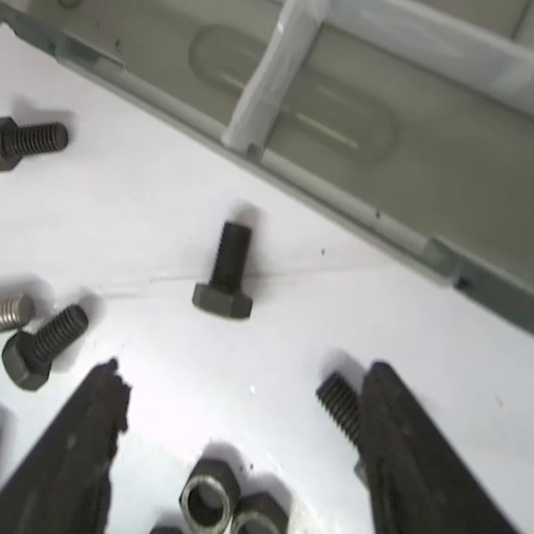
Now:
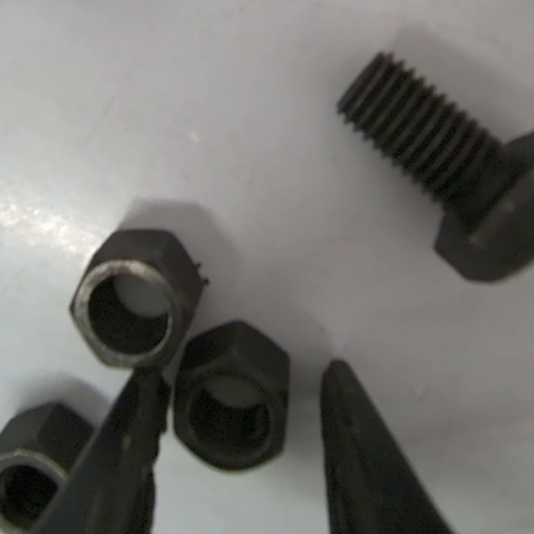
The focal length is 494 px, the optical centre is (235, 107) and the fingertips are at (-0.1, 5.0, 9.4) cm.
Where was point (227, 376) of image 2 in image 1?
[256, 525]
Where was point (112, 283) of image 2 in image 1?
[198, 488]
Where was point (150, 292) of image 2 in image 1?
[215, 495]
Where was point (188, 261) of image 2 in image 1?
[233, 477]
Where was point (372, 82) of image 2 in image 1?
[329, 385]
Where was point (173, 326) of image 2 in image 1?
[226, 511]
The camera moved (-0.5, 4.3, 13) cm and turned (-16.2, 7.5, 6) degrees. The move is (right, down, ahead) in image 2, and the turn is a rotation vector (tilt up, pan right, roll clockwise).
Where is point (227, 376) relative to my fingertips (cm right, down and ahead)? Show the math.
In image 1: (256, 525)
Lens distortion: small, but non-square pixels can throw off triangulation
Depth by eye ≈ 8.9 cm
Right of the camera ≈ -0.1 cm
Down from the camera ≈ 4.6 cm
From the fingertips = (right, down, depth) - fingertips = (-0.1, 4.6, 8.9) - (-0.1, 5.0, 9.4) = (0.0, -0.4, -0.5) cm
If I closed now, would that point be between the fingertips? yes
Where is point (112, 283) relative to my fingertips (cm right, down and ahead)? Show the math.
In image 1: (198, 488)
Lens distortion: small
With the camera's turn undone = (198, 488) rotated by (16.2, -7.5, -6) degrees = (170, 309)
Disparity in x = 170 - 112 = 58 px
Pixels from centre = 170 - 235 = -65 px
Depth = (focal length × move right - pixels from centre × move ahead) / disparity = (494 × (-0.5) - (-65) × 13) / 58 = (-247 - (-845)) / 58 = 598 / 58 = 10.3 cm
Right of the camera ≈ -2.6 cm
Down from the camera ≈ 3.5 cm
From the fingertips = (right, down, depth) - fingertips = (-2.6, 3.5, 10.3) - (-0.1, 5.0, 9.4) = (-2.5, -1.5, 0.9) cm
If I closed now, would that point be between the fingertips? no
